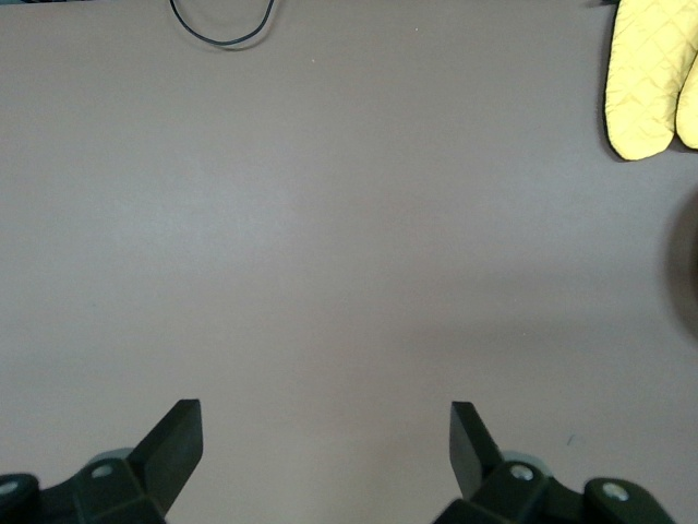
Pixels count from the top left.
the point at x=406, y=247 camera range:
62.4cm
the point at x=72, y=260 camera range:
63.3cm
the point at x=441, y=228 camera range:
62.2cm
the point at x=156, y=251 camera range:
63.1cm
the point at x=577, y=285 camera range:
62.4cm
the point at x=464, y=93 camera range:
61.1cm
